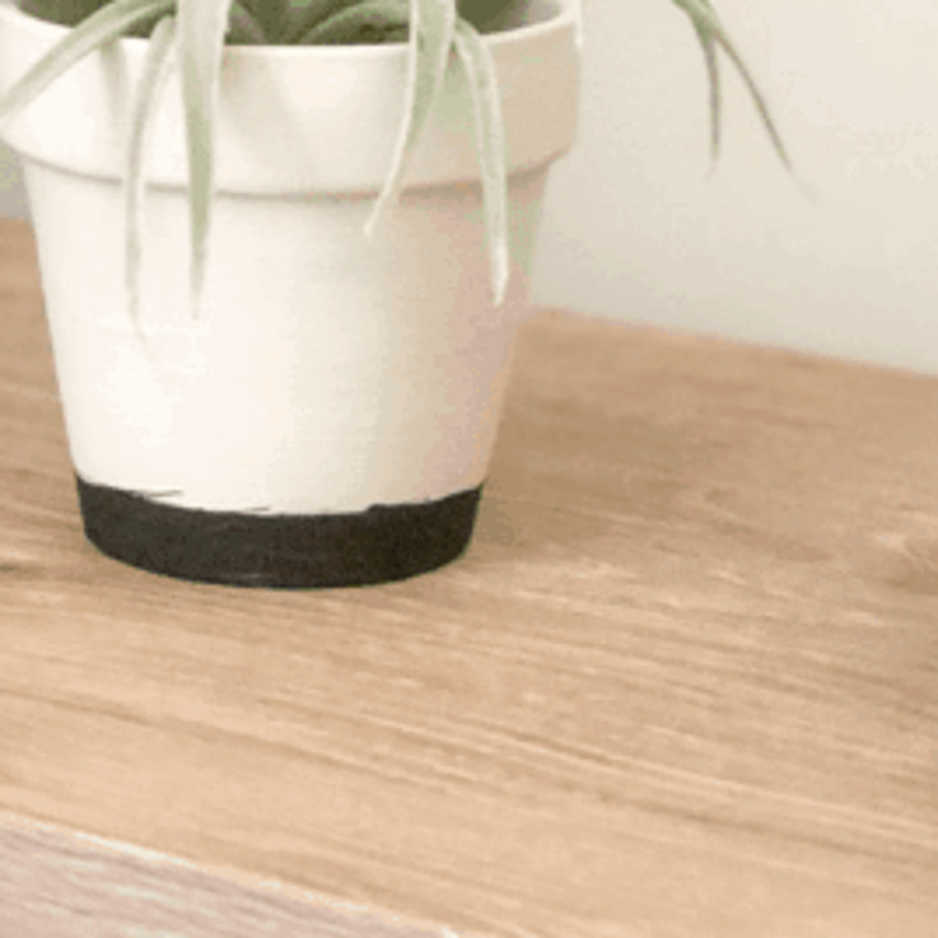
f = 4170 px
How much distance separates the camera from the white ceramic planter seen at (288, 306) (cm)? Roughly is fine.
74cm
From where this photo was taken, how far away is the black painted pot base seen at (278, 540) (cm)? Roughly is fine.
75cm
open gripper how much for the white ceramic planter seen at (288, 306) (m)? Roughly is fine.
0.10m
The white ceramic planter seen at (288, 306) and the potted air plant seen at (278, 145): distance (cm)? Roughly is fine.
3cm
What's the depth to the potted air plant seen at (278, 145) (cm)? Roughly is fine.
73cm
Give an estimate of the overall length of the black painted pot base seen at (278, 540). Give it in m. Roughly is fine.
0.07m
